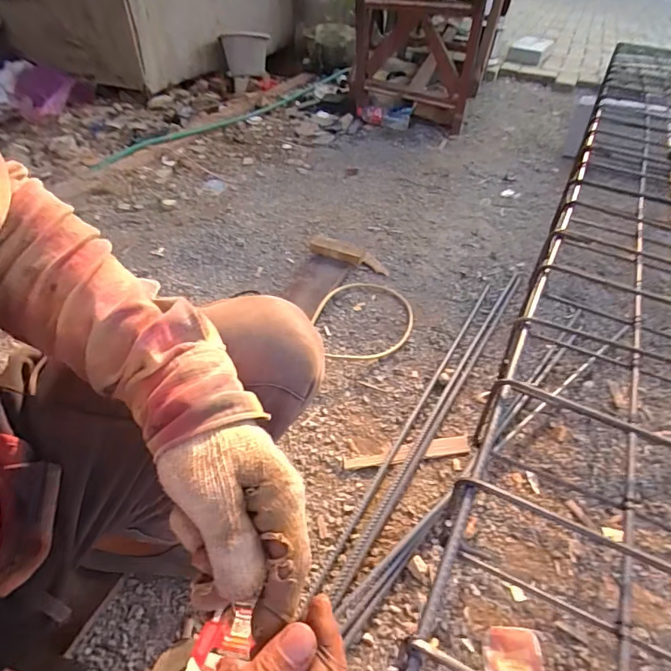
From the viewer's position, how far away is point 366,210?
4.371ft

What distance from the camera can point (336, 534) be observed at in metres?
0.640

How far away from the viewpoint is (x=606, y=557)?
617 mm

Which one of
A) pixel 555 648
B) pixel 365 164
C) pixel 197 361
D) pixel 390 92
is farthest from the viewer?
pixel 390 92

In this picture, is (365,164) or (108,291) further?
(365,164)

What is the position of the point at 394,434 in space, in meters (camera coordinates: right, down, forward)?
(0.102, 0.173, 0.771)

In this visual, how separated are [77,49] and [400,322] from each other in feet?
5.881

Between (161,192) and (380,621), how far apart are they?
50.04 inches

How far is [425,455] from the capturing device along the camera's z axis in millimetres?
737

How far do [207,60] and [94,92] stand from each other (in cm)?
52.5

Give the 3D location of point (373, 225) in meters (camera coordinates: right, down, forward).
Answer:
(0.107, -0.305, 1.277)

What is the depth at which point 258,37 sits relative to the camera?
79.03 inches

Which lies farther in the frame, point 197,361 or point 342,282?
point 342,282

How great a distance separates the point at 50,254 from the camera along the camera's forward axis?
0.962 feet

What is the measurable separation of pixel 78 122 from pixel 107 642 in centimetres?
184.0

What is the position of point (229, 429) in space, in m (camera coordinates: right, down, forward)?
(-0.062, 0.056, 0.267)

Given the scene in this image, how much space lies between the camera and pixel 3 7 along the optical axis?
5.877 feet

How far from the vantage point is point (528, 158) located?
5.096 feet

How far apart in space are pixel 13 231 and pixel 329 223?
3.397 feet

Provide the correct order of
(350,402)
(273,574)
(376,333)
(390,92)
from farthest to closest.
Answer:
1. (390,92)
2. (376,333)
3. (350,402)
4. (273,574)

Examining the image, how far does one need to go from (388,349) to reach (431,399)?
15.3cm

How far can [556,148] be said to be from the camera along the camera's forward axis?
157.7cm

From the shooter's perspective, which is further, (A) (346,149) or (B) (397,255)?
(A) (346,149)
